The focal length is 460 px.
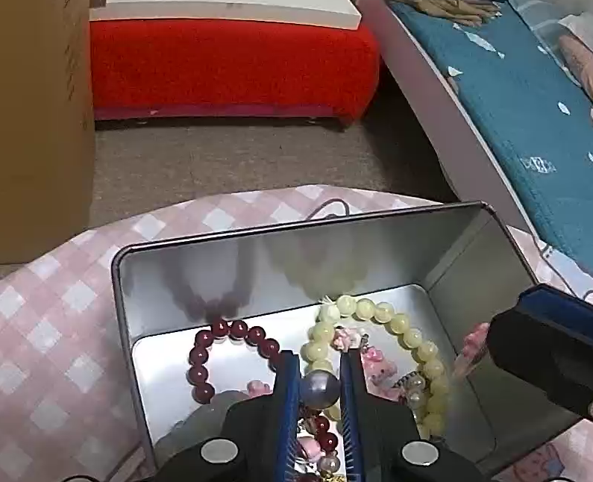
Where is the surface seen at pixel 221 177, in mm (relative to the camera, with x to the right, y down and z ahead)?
(-197, -166, 1201)

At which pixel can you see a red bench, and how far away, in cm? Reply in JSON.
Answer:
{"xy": [232, 63], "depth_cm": 108.5}

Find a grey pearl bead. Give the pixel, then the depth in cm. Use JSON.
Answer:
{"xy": [321, 389], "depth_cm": 12.6}

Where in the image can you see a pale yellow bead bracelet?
(400, 327)

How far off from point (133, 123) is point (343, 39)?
24.46 inches

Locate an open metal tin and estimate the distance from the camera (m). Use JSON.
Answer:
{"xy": [306, 227], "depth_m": 0.149}

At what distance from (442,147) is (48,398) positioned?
100.3 cm

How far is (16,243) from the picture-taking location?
86.6 cm

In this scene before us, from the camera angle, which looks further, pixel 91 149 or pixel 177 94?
pixel 177 94

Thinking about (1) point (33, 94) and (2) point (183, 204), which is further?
(1) point (33, 94)

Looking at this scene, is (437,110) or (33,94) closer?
(33,94)

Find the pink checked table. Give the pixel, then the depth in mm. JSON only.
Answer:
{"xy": [8, 346], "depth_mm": 164}

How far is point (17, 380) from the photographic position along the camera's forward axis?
0.158 meters

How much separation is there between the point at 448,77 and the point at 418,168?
0.442 meters

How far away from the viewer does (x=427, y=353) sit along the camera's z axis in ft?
0.656

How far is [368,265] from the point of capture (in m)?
0.189

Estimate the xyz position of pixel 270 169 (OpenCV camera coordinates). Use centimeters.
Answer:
(-7.2, -19.4, 125.1)

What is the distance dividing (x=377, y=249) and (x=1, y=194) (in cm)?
82.7

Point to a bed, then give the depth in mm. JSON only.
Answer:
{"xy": [582, 152], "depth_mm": 945}

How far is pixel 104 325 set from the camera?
0.595ft

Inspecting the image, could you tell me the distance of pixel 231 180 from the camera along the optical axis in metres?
1.201

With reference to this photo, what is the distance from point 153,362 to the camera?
0.175m

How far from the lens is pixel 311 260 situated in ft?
0.554
